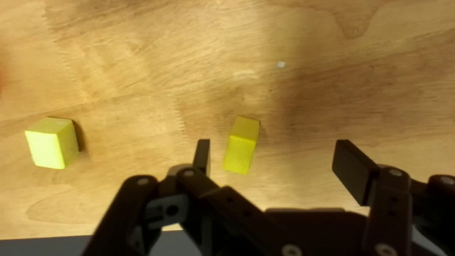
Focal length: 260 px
Q: How wide is the small yellow block where the fingers would close on it? Answer in cm.
A: 1.9
Q: So how long's the small yellow block? Answer in cm.
A: 4.2
Q: Depth of the small yellow block from the viewer? Answer in cm.
A: 17.8
